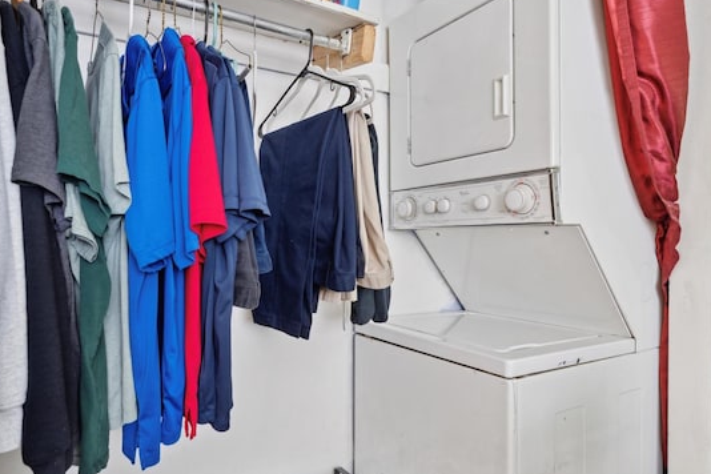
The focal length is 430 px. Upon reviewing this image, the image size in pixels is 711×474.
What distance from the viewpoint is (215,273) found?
3.41 ft

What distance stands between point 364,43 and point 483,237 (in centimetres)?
87

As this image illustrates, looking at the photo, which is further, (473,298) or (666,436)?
(473,298)

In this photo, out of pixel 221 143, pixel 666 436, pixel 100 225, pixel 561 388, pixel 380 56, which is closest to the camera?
pixel 100 225

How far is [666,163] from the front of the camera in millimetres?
1551

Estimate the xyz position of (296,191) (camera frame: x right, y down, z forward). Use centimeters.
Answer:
(-19, -15, 137)

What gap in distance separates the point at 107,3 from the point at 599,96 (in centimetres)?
166

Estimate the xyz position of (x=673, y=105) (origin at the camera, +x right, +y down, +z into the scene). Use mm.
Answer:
(1107, -458, 1572)

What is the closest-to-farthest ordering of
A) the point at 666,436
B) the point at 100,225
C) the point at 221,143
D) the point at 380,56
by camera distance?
the point at 100,225, the point at 221,143, the point at 666,436, the point at 380,56

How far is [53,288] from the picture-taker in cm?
81

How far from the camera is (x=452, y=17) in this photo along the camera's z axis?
5.40 ft

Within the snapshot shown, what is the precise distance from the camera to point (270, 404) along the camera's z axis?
176cm

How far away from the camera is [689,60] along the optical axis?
1547 mm

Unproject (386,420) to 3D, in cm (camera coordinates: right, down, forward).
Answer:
(12, 75, 174)

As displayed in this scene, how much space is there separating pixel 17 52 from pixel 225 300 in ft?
2.22

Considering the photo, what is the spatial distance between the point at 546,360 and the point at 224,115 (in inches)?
46.0

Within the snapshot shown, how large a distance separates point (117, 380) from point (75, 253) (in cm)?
31

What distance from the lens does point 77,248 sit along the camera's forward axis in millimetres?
854

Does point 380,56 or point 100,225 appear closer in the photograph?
point 100,225

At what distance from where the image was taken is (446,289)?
215 centimetres

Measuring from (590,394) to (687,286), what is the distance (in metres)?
0.55

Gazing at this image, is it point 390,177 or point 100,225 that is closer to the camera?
point 100,225

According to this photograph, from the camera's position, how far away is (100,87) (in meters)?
0.98
